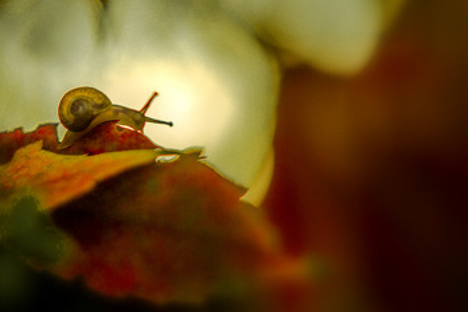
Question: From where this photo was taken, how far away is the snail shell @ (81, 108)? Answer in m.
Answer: 0.17 m from the camera.

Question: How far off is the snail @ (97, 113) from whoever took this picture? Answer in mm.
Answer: Depth: 175 mm.

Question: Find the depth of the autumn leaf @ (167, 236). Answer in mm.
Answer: Around 145 mm.

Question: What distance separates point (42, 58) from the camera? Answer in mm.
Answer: Roughly 192 mm from the viewpoint.

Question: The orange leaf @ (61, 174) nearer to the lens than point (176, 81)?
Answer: yes

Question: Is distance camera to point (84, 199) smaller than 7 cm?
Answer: no

